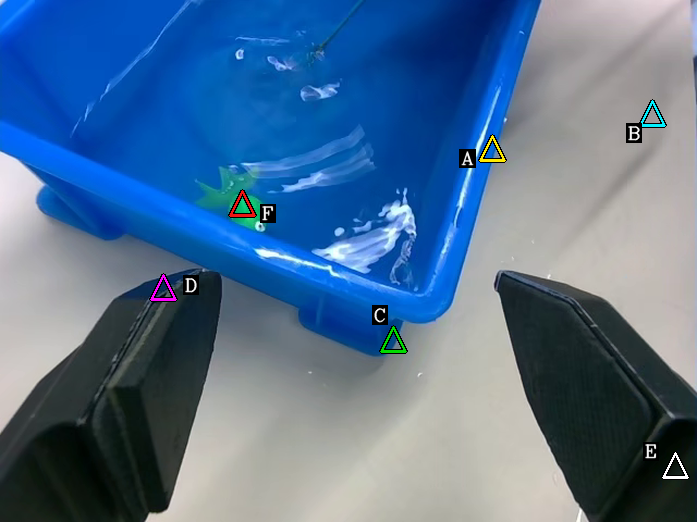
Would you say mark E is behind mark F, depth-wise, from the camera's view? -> Nope.
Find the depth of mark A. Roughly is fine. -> Approx. 16 cm.
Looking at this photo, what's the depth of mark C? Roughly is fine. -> Approx. 20 cm.
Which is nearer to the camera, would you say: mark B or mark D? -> Mark D.
